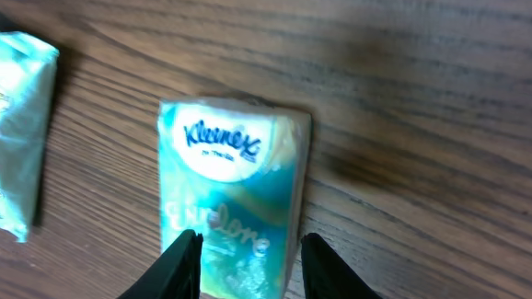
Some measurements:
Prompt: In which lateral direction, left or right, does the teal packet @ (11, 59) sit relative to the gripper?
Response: Left.

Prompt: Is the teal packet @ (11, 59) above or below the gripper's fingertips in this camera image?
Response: Above.

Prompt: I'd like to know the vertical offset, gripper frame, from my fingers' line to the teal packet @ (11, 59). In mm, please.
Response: Up 49 mm.

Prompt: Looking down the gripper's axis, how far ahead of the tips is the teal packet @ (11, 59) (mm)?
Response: 54 mm.

